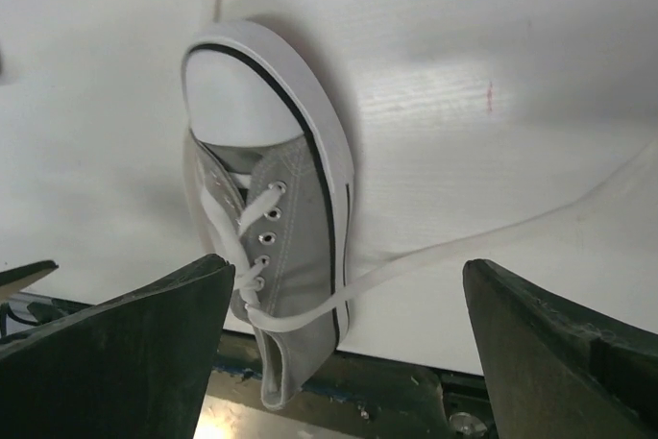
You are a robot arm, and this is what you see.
- Along the tool's pointing axis, how far past the tip is the shoe at 268,158?
Options: 22 cm | 13 cm | 8 cm | 37 cm
- 8 cm
- Give the lateral move that would center the gripper on the shoe at 268,158.
Options: 4 cm to the left | 4 cm to the right
- 4 cm to the left
